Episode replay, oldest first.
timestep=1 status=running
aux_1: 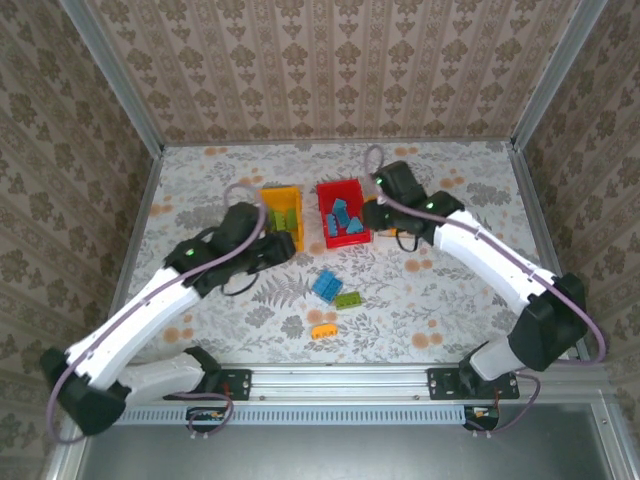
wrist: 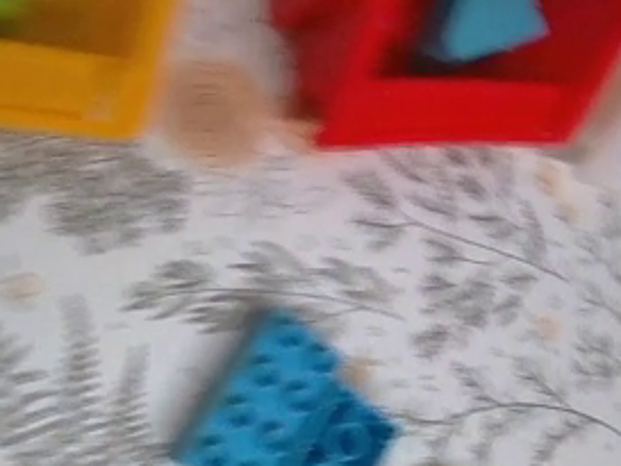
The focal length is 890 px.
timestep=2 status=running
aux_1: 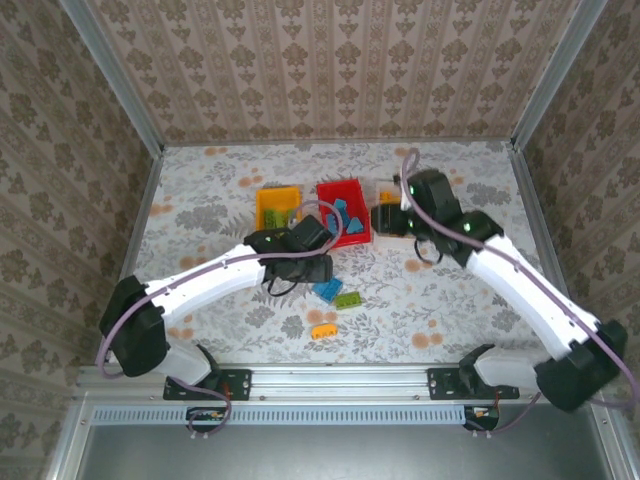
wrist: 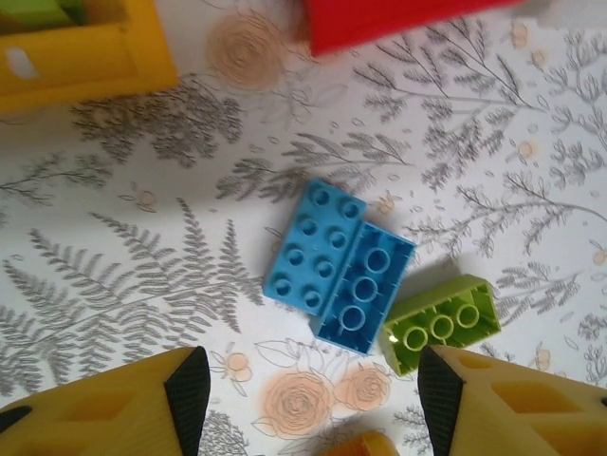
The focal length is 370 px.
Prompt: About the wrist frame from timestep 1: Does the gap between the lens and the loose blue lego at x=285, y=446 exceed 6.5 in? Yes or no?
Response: yes

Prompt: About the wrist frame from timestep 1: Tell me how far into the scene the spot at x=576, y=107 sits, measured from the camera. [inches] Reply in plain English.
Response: About 13.7 in from the camera.

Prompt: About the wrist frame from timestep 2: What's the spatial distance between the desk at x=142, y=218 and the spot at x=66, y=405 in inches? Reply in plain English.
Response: Looks like 5.4 in.

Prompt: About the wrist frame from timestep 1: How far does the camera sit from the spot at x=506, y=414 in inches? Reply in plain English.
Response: Approximately 14.6 in.

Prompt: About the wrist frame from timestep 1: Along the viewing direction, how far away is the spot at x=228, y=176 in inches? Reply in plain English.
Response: About 12.8 in.

